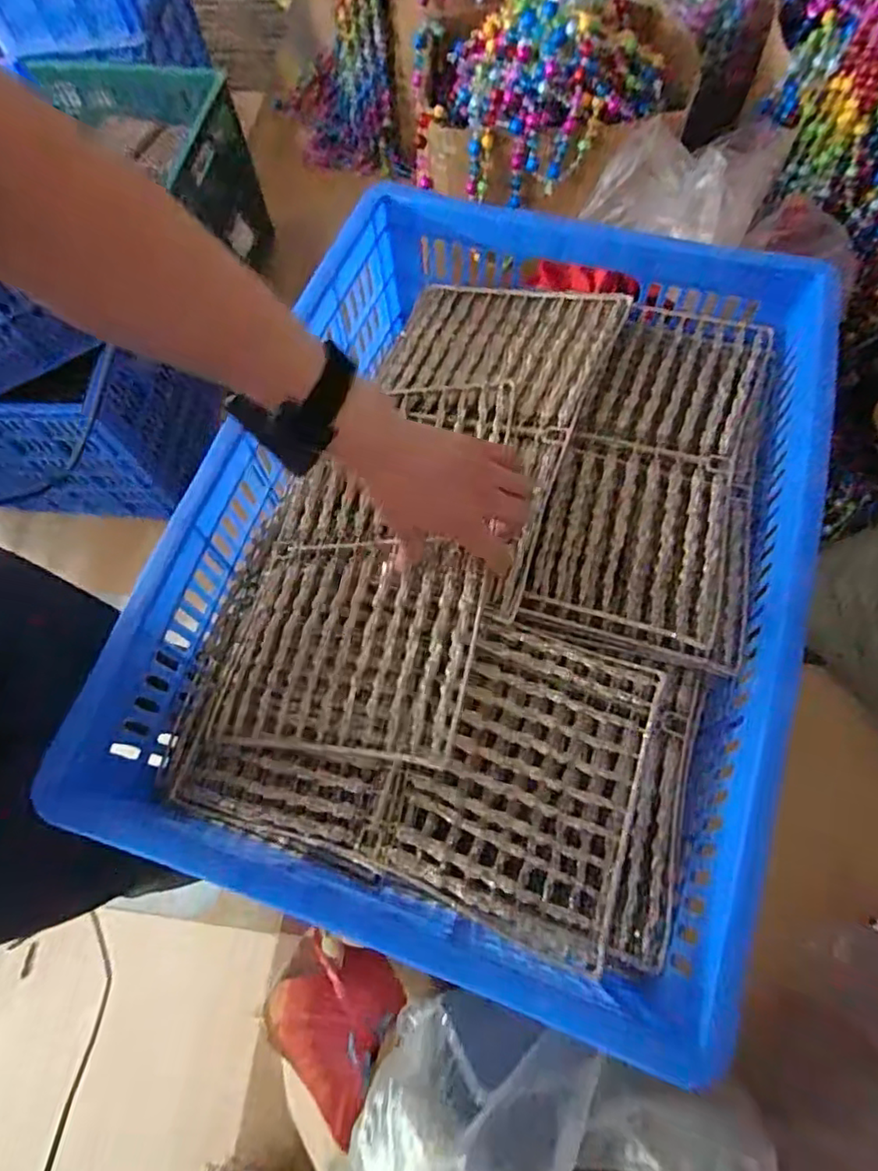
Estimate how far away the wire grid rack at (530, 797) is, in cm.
47.1
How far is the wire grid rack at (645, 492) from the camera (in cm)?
58.3
